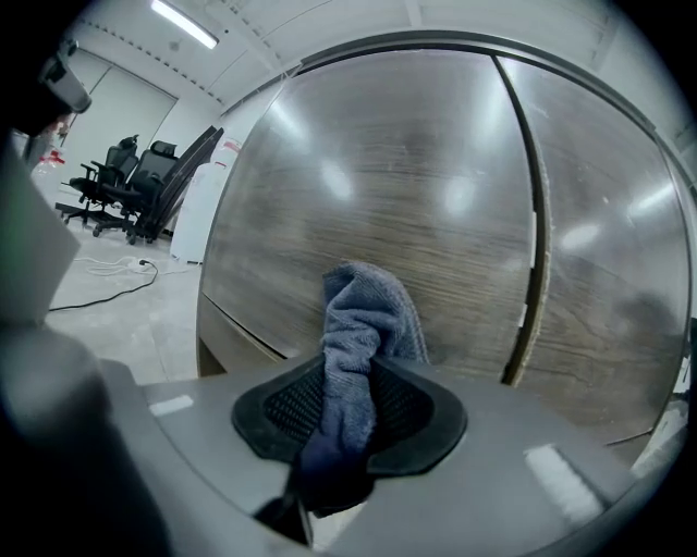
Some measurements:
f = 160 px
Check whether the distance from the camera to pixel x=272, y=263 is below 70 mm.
No.
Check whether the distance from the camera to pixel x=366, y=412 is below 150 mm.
Yes.
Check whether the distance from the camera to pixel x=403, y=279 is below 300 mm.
Yes.
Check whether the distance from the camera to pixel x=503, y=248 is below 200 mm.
Yes.
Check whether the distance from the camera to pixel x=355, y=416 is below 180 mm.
Yes.
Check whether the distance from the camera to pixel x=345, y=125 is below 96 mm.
No.
